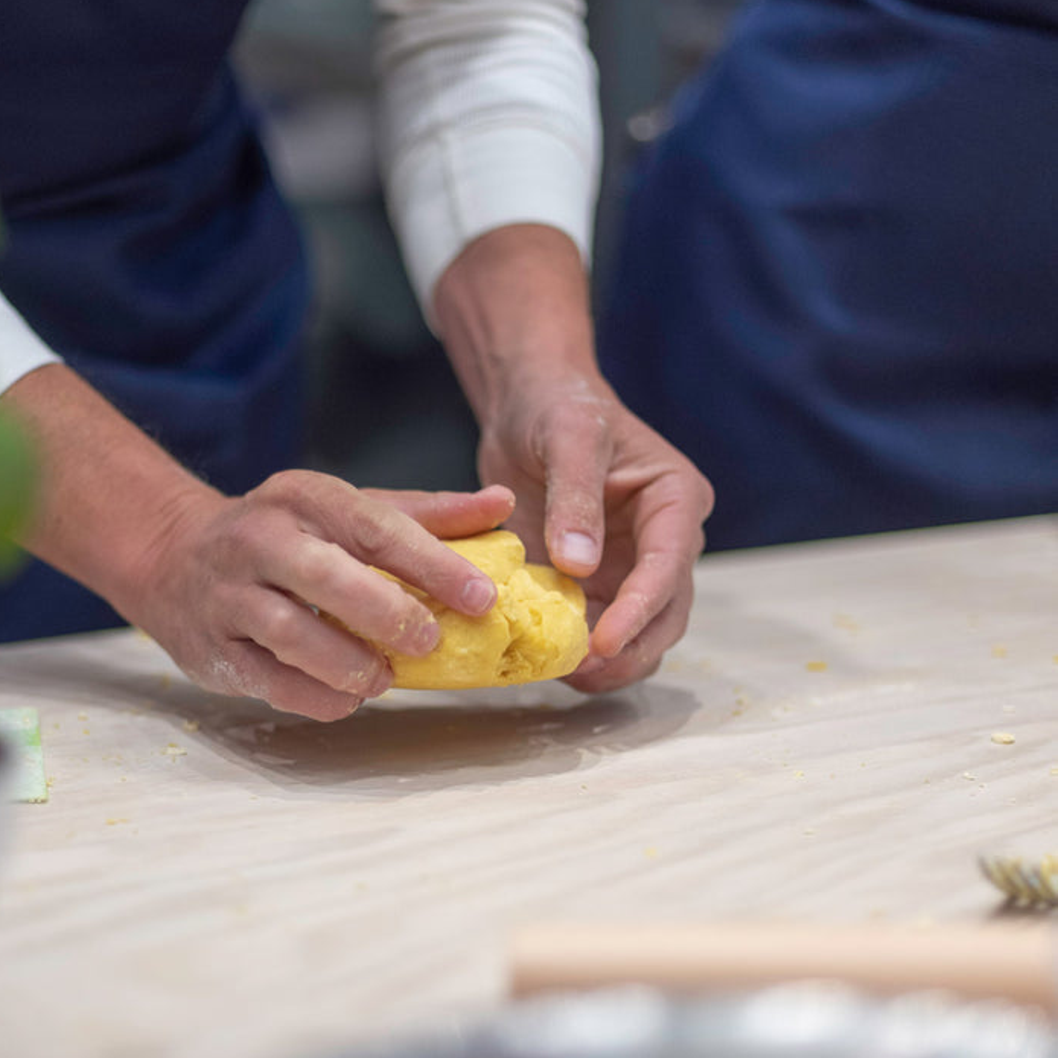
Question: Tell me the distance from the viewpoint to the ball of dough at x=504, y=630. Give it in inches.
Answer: 44.7 in or so.

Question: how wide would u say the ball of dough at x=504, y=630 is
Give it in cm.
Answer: Maybe 7.6 cm.

